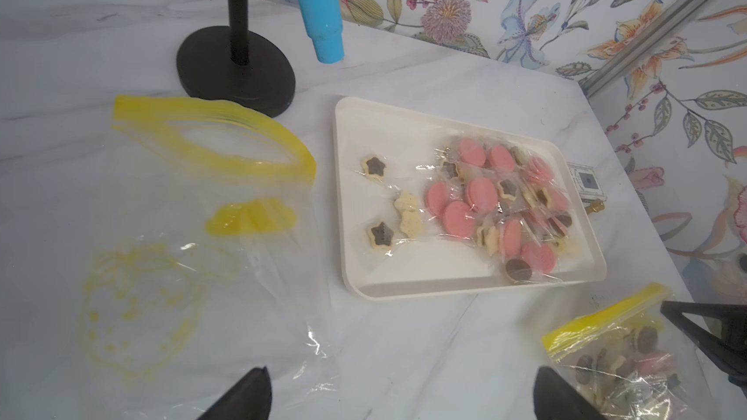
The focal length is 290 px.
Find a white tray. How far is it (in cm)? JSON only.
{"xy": [351, 153], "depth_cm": 33.4}
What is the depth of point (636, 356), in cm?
34.5
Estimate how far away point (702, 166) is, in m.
0.587
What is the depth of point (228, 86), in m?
0.294
